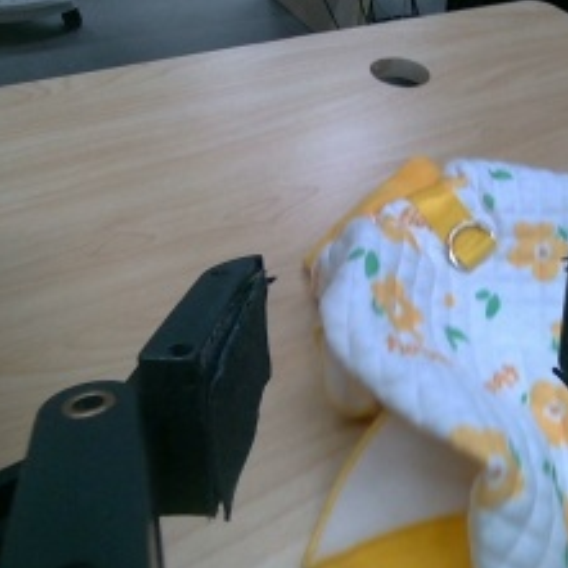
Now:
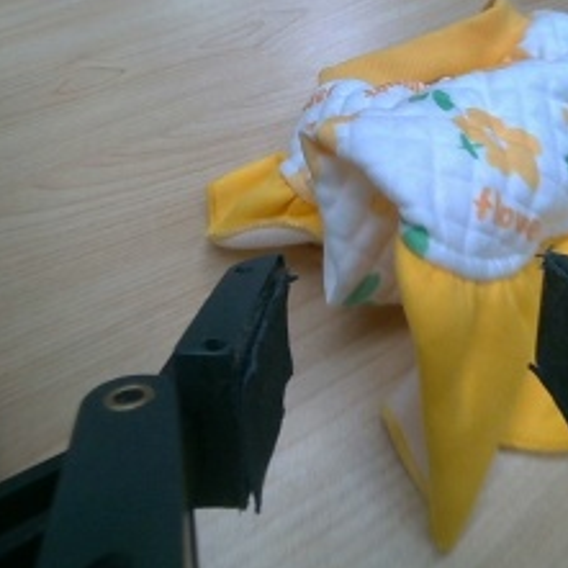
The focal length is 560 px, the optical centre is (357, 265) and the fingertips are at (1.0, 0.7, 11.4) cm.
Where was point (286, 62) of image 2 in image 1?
[296, 238]
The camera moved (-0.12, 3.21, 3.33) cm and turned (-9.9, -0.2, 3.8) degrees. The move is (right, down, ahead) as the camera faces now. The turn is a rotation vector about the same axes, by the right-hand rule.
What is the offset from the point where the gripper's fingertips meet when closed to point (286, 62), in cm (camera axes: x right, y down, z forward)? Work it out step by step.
In image 1: (296, 238)
Lens distortion: small
Corrected for the turn = (296, 238) rotated by (9.9, 0.2, -3.8) degrees = (292, 143)
Shift in y = 143 - 62 = 81 px
Pixels from centre = 143 - 265 = -122 px
Depth = (focal length × move down - pixels from centre × move ahead) / shift = (560 × 3.21 - (-122) × 3.33) / 81 = (1797.6 - (-406.26)) / 81 = 2203.86 / 81 = 27.2 cm
Right of the camera = (x - centre x) × depth / focal length = (286 - 357) × 27.2 / 560 = -3.4 cm
Down from the camera = (y - centre y) × depth / focal length = (62 - 265) × 27.2 / 560 = -9.9 cm
From the fingertips = (right, down, depth) - fingertips = (-3.4, -9.9, 27.2) - (1.0, 0.7, 11.4) = (-4.4, -10.6, 15.8) cm
Between the fingers? no
